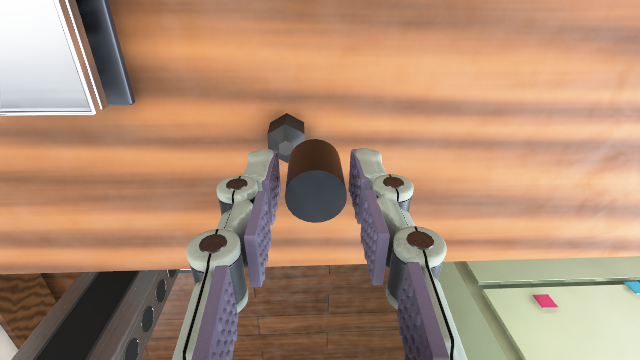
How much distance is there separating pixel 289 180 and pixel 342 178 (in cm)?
2.1

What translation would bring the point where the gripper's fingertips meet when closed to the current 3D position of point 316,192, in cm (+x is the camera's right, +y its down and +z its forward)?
(0.1, 0.0, -1.3)

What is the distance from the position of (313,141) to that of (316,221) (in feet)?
0.118

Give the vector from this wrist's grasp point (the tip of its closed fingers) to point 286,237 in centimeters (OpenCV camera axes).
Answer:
(-3.1, 5.2, 18.7)

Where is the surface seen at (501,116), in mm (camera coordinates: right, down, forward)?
(151, -53, 276)

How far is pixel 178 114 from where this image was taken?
0.262 m

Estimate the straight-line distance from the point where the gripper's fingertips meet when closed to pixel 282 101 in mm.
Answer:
141

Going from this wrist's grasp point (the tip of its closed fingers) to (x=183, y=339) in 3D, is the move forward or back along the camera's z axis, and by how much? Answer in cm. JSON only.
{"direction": "back", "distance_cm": 6.4}

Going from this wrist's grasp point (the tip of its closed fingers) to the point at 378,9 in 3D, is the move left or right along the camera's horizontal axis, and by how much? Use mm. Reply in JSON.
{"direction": "right", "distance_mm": 43}

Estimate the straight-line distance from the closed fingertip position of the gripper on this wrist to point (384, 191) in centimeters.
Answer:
3.3

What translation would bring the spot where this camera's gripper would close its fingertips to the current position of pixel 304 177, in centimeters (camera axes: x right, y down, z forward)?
(-0.4, -0.6, -1.6)

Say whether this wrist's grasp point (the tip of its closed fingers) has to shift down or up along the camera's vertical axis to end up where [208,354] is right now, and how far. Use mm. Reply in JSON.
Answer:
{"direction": "down", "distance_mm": 31}

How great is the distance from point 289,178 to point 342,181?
0.067ft

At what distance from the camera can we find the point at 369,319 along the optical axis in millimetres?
1610

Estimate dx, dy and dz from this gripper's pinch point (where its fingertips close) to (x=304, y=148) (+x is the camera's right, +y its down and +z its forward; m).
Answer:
(-0.005, -0.018, 0.002)

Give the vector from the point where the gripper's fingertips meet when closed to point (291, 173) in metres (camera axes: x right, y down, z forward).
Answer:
(-0.009, -0.007, -0.010)

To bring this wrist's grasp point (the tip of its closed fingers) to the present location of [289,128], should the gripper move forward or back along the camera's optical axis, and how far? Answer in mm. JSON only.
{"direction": "forward", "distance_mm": 104}

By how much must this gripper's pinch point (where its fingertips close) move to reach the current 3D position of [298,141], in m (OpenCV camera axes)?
(-0.014, -0.033, 0.106)

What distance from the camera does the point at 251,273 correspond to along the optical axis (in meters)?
0.106

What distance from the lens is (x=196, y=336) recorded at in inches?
2.80
